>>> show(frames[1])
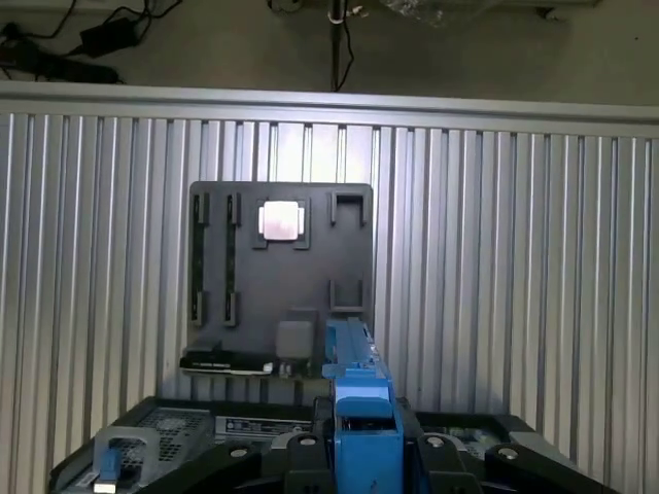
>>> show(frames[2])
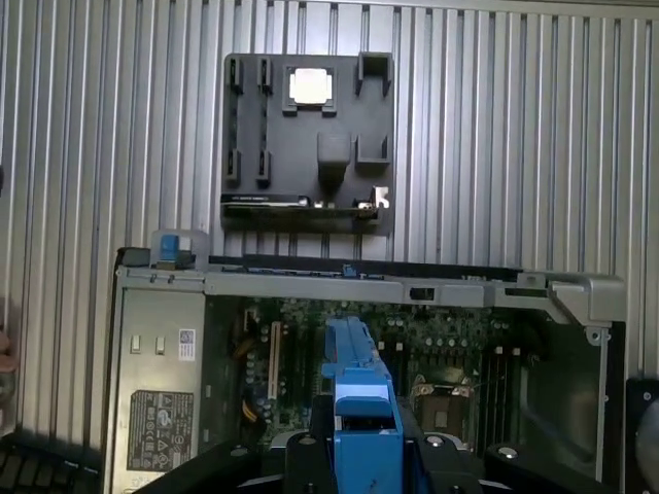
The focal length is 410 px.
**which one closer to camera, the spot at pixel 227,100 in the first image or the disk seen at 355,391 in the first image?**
The disk seen at 355,391 in the first image

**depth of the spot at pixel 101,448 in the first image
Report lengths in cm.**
30.9 centimetres

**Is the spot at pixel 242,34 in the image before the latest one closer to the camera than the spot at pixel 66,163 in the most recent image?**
Nope

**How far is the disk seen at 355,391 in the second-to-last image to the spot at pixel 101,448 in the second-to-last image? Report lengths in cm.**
29.0 centimetres

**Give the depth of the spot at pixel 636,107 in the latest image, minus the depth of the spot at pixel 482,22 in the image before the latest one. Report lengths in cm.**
-82.8 centimetres

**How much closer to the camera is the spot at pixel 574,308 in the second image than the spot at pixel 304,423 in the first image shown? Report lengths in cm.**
10.7 centimetres

